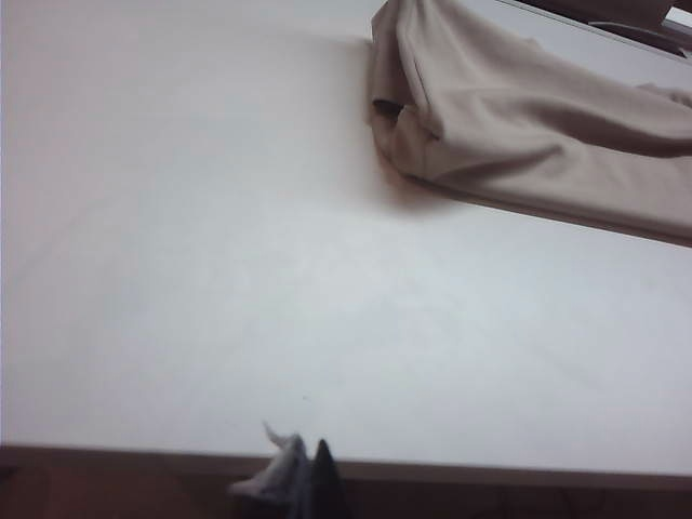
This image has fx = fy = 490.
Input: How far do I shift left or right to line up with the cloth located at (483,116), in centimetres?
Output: 9.4 cm right
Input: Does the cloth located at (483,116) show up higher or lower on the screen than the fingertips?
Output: higher
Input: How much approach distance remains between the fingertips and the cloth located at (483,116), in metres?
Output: 0.277 m
